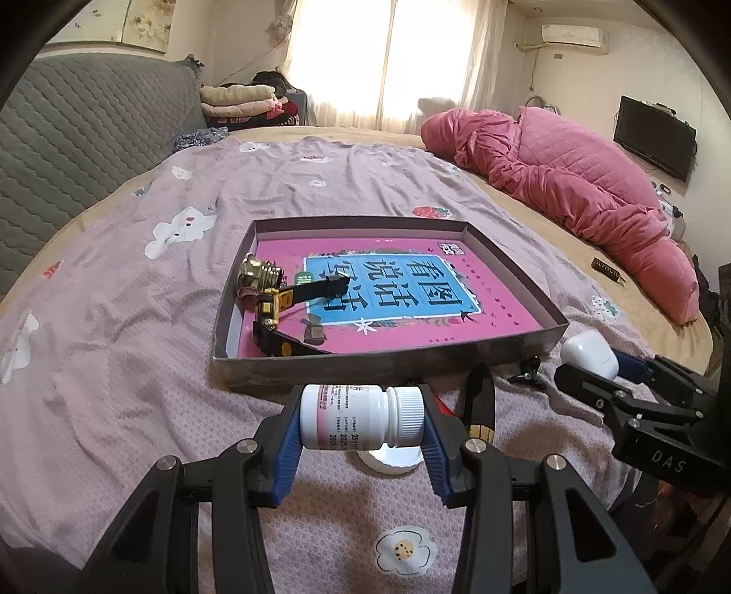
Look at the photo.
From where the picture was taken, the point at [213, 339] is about 0.166m away.
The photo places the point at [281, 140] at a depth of 0.958m.
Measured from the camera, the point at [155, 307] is 0.227m away.
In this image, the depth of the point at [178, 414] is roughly 0.147m.
